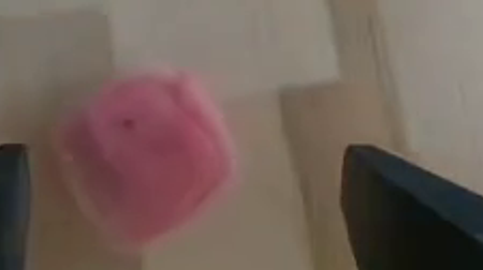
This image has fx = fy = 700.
Question: How wide do my fingers need to spread to hold the small pink berry at (142,159) (mm)? Return JSON.
Answer: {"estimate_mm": 28}

Question: The small pink berry at (142,159) is how far from the camera (mm)? Return JSON.
Answer: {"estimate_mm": 113}

